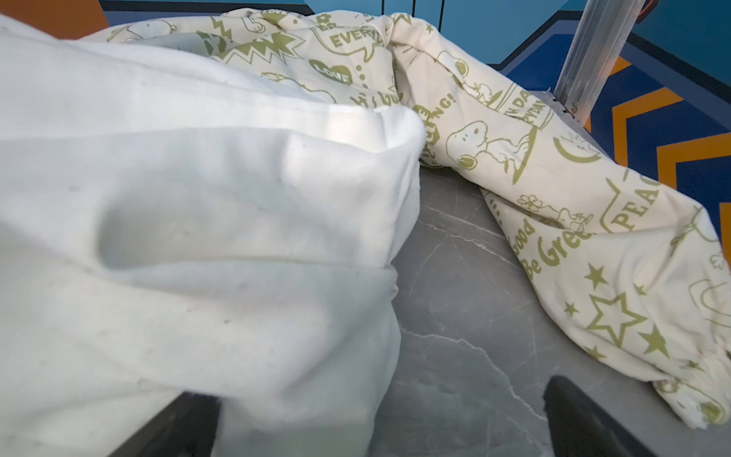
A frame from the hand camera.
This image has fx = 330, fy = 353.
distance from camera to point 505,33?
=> approx. 40.0 cm
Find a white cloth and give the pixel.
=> 126,225
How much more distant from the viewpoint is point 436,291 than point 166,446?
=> approx. 13.9 cm
